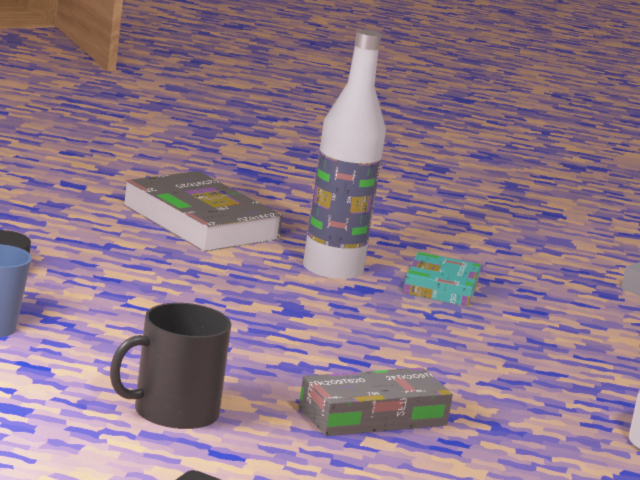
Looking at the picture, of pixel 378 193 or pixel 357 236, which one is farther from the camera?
pixel 378 193

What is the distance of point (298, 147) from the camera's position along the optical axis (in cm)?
270.9

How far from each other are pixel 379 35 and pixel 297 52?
1.11m

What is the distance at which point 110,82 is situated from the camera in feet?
9.50

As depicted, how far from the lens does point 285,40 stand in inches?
130.75

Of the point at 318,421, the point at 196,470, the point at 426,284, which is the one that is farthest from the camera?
the point at 426,284

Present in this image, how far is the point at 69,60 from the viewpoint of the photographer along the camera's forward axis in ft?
9.80

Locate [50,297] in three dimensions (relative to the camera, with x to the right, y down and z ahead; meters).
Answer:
(-0.303, 0.065, 2.040)

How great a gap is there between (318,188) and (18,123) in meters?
0.62

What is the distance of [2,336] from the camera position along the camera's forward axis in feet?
6.30

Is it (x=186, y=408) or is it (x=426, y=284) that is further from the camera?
(x=426, y=284)

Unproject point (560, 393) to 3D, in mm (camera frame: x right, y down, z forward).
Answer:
(264, 168, 1987)

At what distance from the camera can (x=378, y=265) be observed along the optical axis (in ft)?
7.49

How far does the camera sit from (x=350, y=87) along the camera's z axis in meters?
2.17

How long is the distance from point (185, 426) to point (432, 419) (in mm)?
260

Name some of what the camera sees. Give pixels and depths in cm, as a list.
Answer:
- bottle (347,171): 217.3 cm

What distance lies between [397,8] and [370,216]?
156.1cm

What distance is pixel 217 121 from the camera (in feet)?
9.11
